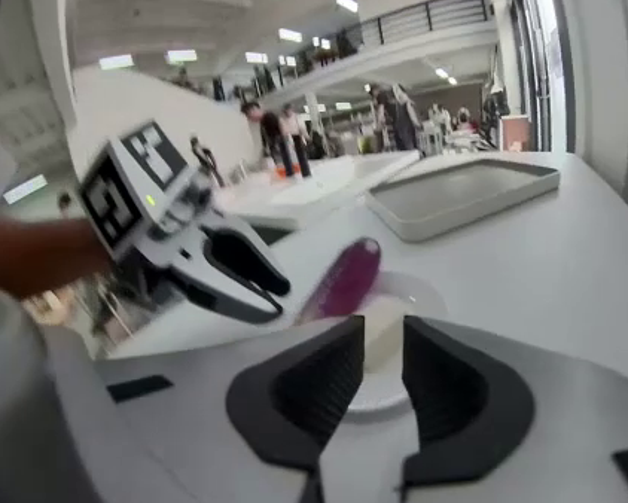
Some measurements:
From this vantage point, how far off is pixel x=569, y=54 in inches? Roughly is fine.
19
Is the separation between pixel x=353, y=17 and the camera under 310 in? Write 1 for yes and 0 for no.
1
From where the camera stands, is pixel x=453, y=232 or pixel x=302, y=215 closer?
pixel x=453, y=232
Depth to pixel x=545, y=310, please. (in inches) Roughly is fine.
5
Quick one: depth of pixel x=533, y=218 in inches? Roughly is fine.
9
I'd like the distance from the camera to pixel x=457, y=234. (in inches) Roughly is fine.
10
